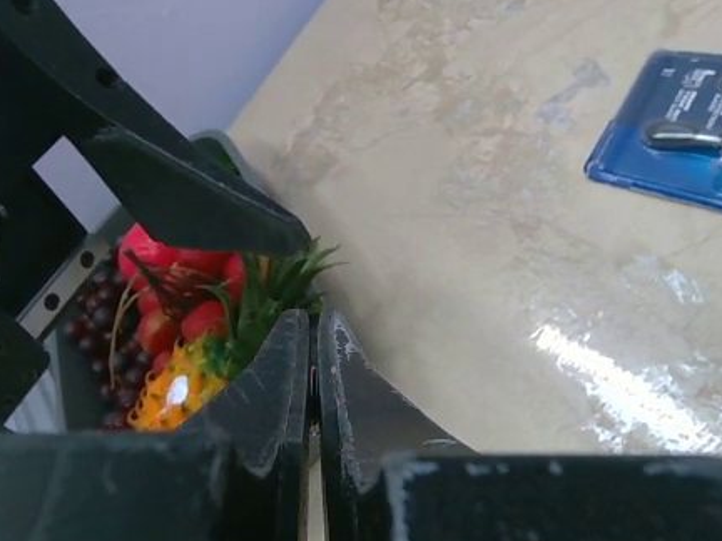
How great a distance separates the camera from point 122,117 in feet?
0.633

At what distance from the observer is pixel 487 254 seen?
0.452 metres

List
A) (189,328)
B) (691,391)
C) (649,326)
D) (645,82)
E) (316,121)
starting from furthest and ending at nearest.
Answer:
(316,121) > (189,328) > (645,82) > (649,326) > (691,391)

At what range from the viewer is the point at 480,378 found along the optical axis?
417 millimetres

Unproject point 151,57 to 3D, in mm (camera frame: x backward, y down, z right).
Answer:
(-652, -218, -215)

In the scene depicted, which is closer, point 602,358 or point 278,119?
point 602,358

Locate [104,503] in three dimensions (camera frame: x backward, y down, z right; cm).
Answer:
(-3.1, 1.1, -1.2)

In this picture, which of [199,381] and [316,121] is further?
[316,121]

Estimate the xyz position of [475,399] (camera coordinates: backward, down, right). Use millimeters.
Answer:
(-412, 79, 70)

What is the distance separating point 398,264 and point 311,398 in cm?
39.8

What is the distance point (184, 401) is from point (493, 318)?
0.202m

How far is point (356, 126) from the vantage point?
0.587 meters

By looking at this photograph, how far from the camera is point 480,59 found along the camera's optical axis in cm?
53.6

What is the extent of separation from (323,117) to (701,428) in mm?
414

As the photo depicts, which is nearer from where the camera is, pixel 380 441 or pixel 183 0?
pixel 380 441

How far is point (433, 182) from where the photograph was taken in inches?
19.94

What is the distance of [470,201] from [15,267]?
1.093ft

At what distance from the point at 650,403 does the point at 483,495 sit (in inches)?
14.17

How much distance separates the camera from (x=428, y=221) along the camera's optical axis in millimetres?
494

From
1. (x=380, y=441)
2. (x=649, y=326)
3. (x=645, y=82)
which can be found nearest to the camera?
(x=380, y=441)

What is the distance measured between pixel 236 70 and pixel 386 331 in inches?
15.40

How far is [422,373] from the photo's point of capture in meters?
0.442

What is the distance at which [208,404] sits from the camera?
93 mm
